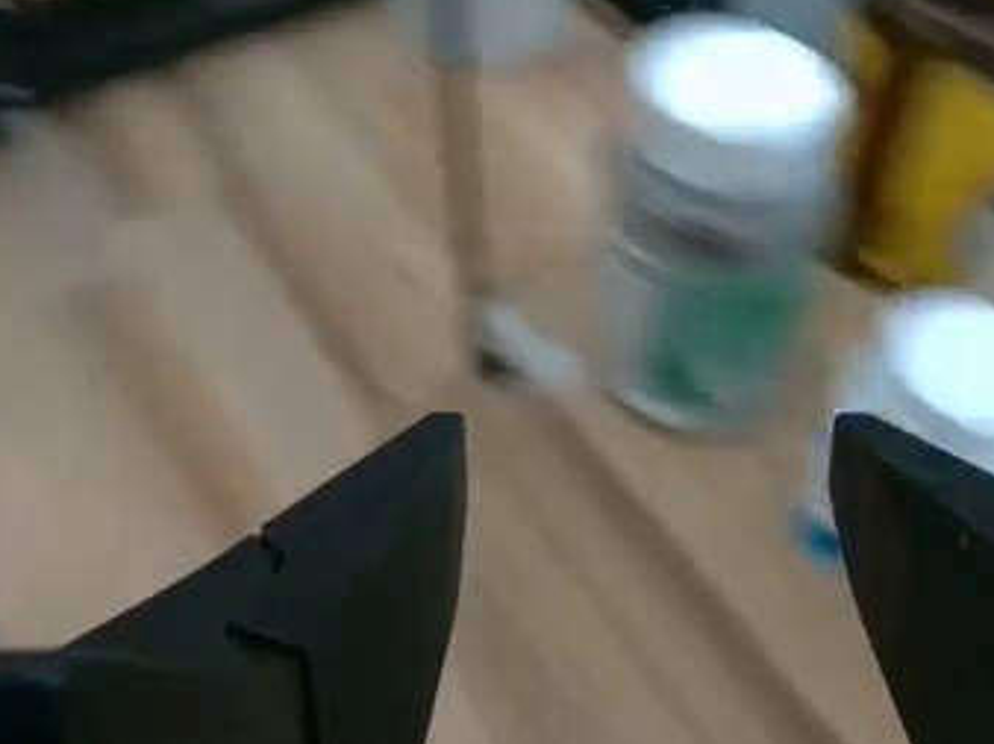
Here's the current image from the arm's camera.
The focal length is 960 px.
Turning the picture 90 degrees anticlockwise into portrait, which half would hold the white bottle at <960, 377>, the bottom or top?

top

Seen from the camera, is the motion left or right when the hand shifts sideways from where the white bottle at <960, 377> is to where the white cap at <742, 98> is?

left

